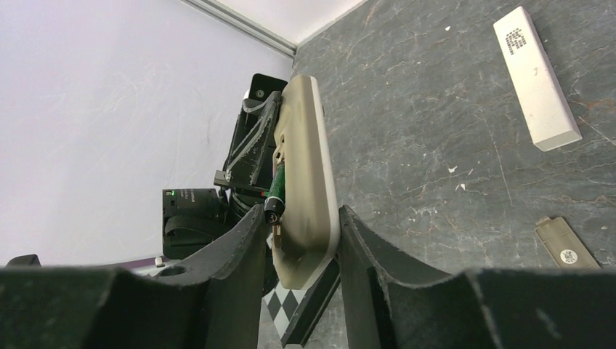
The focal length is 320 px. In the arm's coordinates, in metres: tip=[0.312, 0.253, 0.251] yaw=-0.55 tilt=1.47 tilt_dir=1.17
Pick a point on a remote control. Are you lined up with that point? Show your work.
Remote control: pixel (309, 167)
Where the gripper would land if lowered straight down: (303, 210)
Error right in the image ≈ 0.013 m
Error up in the image ≈ 0.016 m
Image right, in the arm's axes = (cos(yaw), sin(yaw)) = (cos(-0.55), sin(-0.55)) = (0.853, -0.523)
Image up, in the arm's axes = (-sin(yaw), cos(yaw)) = (0.523, 0.853)
Move = error right × image right + error up × image up = 0.013 × (0.853, -0.523) + 0.016 × (0.523, 0.853) = (0.019, 0.007) m
Goal = tip + move = (0.312, 0.253) + (0.019, 0.007) = (0.331, 0.260) m
Length of the move = √(0.019² + 0.007²) = 0.02025 m
Lined up (within 0.02 m)? 0.02025 ≥ 0.02, so no
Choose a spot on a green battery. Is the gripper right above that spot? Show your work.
Green battery: pixel (276, 185)
Where the gripper would land if lowered straight down: (303, 210)
Error right in the image ≈ -0.016 m
Error up in the image ≈ 0.018 m
Image right, in the arm's axes = (cos(yaw), sin(yaw)) = (cos(-0.55), sin(-0.55)) = (0.853, -0.523)
Image up, in the arm's axes = (-sin(yaw), cos(yaw)) = (0.523, 0.853)
Move = error right × image right + error up × image up = -0.016 × (0.853, -0.523) + 0.018 × (0.523, 0.853) = (-0.004, 0.024) m
Goal = tip + move = (0.312, 0.253) + (-0.004, 0.024) = (0.308, 0.277) m
Length of the move = √((-0.004)² + 0.024²) = 0.024 m
Lined up (within 0.02 m)? 0.024 ≥ 0.02, so no
